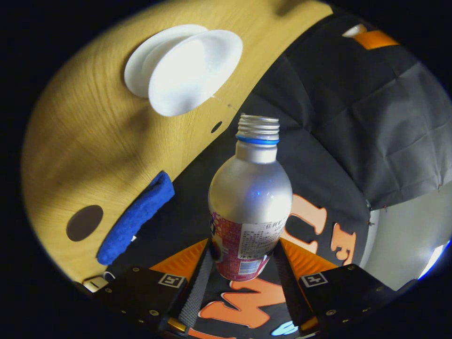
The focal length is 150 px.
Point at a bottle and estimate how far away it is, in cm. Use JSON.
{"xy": [250, 198], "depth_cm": 7.8}
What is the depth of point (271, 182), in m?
0.082
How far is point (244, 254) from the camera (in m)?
0.092
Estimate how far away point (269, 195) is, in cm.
7.9
